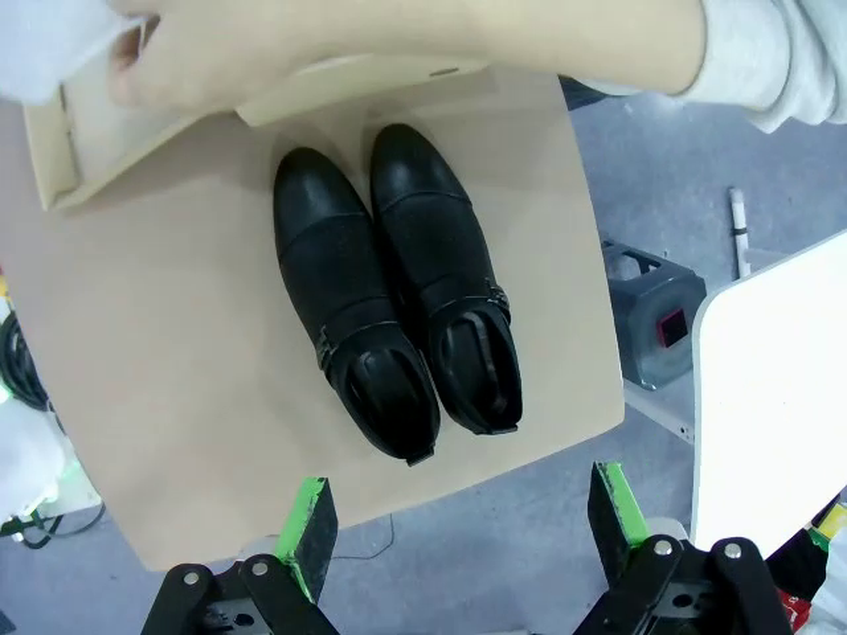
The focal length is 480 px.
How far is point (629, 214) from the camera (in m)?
1.32
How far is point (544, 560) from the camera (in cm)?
156.8
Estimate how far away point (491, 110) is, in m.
0.39
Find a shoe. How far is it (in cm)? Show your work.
Pixel: (433, 250)
Endpoints: (389, 127), (500, 433)
Apparent size = √((500 − 389)² + (433 − 127)²) = 326 px
Actual size ≈ 26.2 cm
Distance = focal length × actual size ÷ apparent size = 480 × 26.2 ÷ 326 = 38.6 cm
